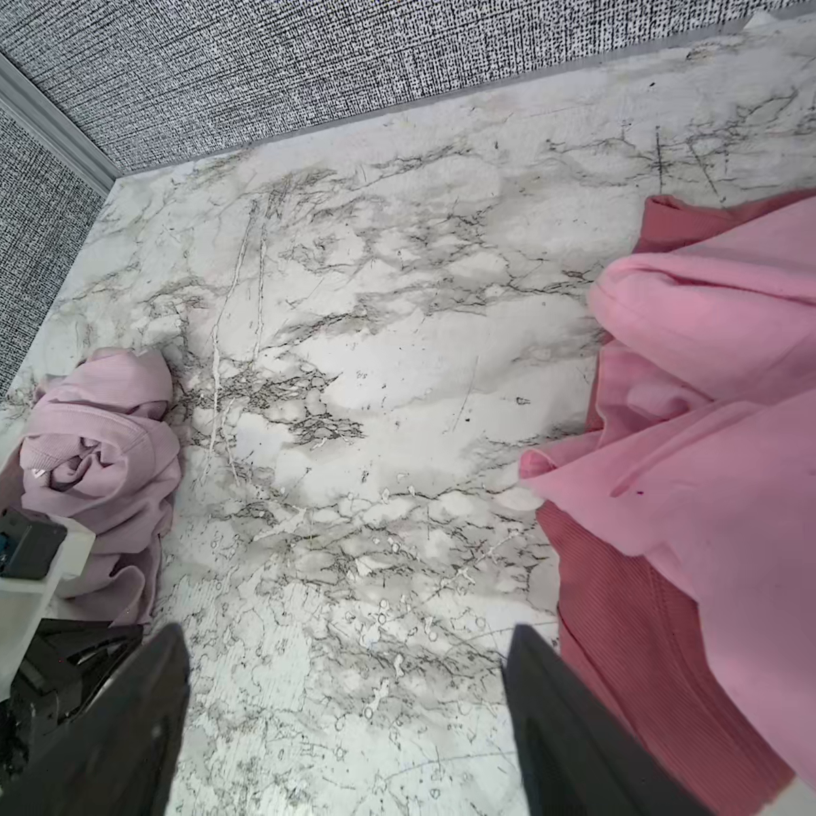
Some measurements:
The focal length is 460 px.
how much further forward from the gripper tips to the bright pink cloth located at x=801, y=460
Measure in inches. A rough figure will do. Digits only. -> 2
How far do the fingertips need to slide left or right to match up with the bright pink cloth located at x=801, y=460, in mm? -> right 143
